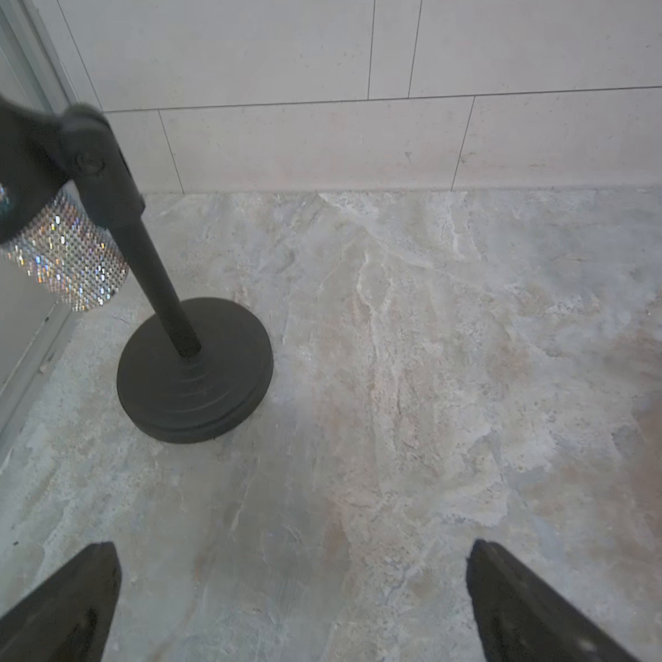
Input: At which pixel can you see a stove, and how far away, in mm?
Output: Not in the image.
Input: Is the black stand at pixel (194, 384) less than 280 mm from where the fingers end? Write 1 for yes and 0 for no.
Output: 1
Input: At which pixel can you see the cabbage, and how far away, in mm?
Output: Not found.
